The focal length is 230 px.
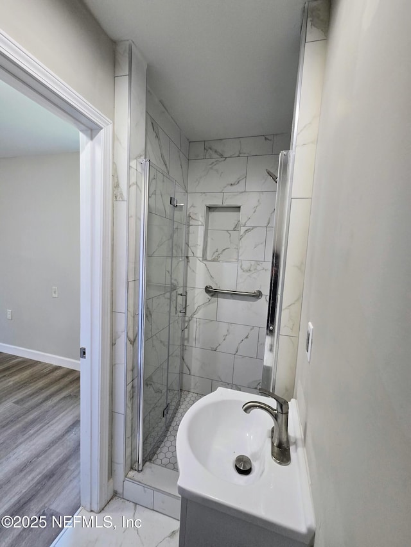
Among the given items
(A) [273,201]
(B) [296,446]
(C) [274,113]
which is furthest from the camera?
(A) [273,201]

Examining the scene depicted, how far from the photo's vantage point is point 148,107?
1.46 metres

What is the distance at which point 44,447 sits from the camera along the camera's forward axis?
170cm

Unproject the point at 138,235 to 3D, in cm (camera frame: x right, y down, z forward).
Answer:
(-38, -22, 131)

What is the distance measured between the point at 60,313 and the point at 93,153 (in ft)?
7.38

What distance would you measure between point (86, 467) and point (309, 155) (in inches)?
76.6

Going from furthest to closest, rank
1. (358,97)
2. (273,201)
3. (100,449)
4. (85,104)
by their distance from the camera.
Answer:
(273,201)
(100,449)
(85,104)
(358,97)

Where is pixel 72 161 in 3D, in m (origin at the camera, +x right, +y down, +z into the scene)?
(-1.45, -1.23, 2.53)

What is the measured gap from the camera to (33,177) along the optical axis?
267 centimetres

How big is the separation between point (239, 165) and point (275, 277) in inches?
53.5

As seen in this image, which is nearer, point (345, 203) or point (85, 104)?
point (345, 203)

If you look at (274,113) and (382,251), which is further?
(274,113)

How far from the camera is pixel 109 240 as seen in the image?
1209 mm

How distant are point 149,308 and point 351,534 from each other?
130 cm

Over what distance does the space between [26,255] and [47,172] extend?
1.01 metres

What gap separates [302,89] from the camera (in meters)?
0.99

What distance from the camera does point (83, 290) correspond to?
1216 mm

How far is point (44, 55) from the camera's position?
33.3 inches

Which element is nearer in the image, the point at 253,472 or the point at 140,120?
the point at 253,472

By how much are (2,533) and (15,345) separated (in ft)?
7.49

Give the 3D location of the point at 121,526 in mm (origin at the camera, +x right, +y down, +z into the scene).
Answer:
(-452, 1367, 1246)

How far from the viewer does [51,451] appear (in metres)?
1.67

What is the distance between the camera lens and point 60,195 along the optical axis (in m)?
2.59
